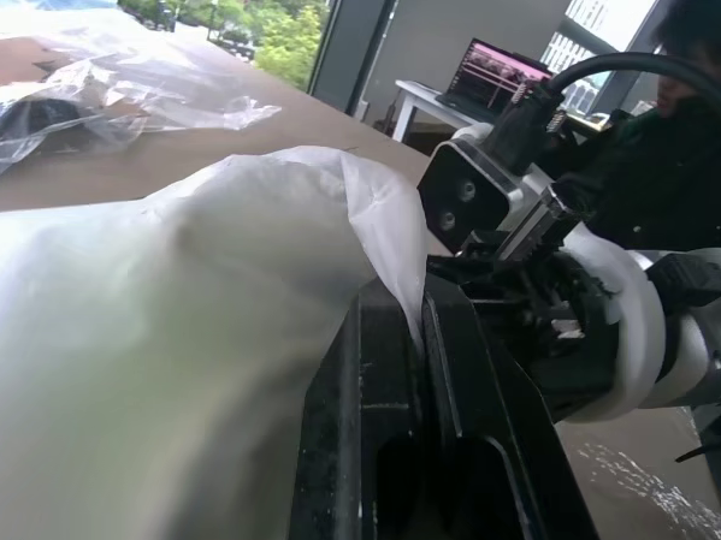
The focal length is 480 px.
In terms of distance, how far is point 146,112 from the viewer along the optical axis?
1.353 feet

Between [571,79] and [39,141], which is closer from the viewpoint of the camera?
[571,79]

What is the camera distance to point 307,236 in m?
0.102

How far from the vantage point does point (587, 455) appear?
10.51 inches

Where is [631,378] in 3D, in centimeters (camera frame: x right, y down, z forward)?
(7.6, 3.1, 13.4)

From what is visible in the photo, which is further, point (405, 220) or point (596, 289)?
point (596, 289)

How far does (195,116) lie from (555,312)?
0.412 metres

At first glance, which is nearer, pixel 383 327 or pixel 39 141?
pixel 383 327

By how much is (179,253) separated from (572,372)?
0.104 m

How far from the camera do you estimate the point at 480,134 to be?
0.164m

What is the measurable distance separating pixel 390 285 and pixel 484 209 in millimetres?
87

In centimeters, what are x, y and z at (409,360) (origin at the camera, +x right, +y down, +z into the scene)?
(0.7, 1.2, 6.6)

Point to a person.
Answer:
(684,118)

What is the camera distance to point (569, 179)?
139 mm

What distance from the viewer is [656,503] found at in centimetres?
25.5

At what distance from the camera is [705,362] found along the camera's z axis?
15.1cm

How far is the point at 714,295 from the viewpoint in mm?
149

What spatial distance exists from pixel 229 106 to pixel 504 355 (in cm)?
48.4
